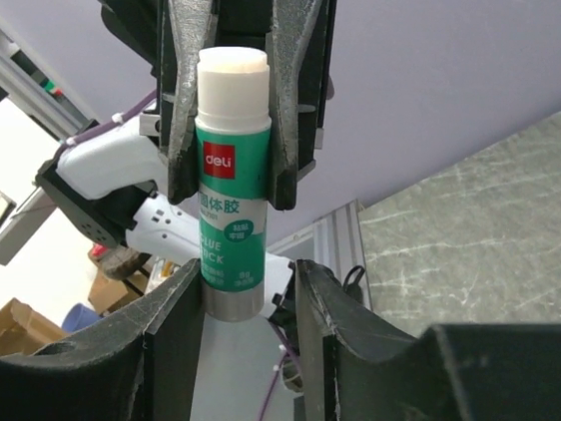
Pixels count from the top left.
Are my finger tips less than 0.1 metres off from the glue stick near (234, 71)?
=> Yes.
